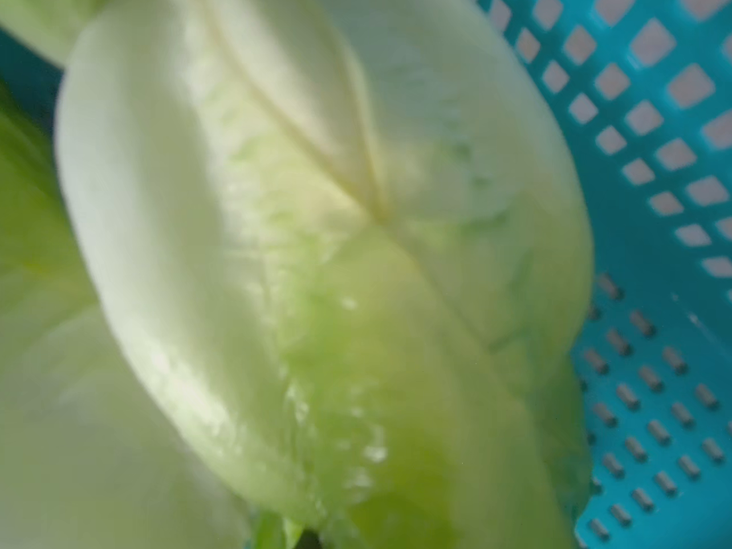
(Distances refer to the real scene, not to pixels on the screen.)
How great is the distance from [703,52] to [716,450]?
110mm

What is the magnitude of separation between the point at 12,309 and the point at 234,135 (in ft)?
0.192

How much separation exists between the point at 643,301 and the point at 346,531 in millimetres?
105

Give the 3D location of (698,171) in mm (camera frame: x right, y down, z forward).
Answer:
(76, -22, 82)

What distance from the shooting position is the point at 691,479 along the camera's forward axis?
11.3 centimetres

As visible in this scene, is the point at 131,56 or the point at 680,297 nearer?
the point at 131,56

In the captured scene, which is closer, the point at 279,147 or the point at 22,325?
the point at 279,147

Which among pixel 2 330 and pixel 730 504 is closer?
pixel 2 330

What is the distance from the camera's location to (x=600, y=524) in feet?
0.402

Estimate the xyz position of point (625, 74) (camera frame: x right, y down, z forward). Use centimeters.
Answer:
(5.8, -4.1, 8.0)

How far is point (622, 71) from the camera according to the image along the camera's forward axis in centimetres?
7.9

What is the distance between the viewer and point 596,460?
0.120m

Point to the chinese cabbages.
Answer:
(321, 213)

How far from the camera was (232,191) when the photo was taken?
0.184 feet

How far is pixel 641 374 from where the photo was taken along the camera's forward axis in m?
0.112

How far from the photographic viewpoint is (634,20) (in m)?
0.071

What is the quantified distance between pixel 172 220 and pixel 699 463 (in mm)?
156

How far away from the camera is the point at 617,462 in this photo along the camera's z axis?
0.388 ft
